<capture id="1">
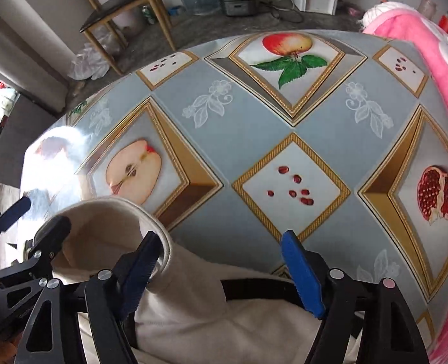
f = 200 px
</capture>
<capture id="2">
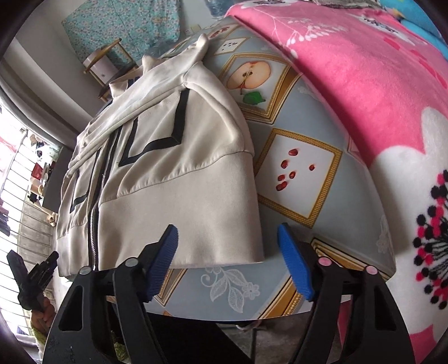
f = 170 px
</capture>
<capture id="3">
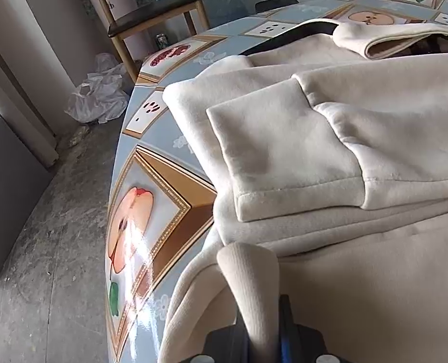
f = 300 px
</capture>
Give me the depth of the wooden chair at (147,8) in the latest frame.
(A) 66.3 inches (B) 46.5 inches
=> (B) 46.5 inches
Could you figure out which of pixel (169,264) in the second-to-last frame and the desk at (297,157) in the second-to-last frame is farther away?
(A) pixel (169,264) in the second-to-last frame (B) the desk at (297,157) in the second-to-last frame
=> (B) the desk at (297,157) in the second-to-last frame
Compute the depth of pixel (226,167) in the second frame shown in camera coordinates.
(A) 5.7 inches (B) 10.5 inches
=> (A) 5.7 inches
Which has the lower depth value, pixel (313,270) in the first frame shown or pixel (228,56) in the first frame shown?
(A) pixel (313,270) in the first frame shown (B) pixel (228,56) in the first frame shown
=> (A) pixel (313,270) in the first frame shown
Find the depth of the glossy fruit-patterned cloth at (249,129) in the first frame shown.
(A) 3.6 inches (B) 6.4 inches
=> (B) 6.4 inches
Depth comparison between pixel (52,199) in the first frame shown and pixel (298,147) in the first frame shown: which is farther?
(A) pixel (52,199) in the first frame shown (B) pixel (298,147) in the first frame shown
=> (A) pixel (52,199) in the first frame shown
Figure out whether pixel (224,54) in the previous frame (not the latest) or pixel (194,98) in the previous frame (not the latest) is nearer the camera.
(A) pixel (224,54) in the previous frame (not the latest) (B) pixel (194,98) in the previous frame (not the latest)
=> (B) pixel (194,98) in the previous frame (not the latest)
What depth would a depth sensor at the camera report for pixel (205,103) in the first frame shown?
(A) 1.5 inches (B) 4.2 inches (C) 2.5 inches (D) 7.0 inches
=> (D) 7.0 inches
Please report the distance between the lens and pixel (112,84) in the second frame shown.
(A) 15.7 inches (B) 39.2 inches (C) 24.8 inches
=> (A) 15.7 inches
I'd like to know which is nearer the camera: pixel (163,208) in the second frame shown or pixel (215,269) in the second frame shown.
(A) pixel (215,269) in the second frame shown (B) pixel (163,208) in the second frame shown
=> (A) pixel (215,269) in the second frame shown
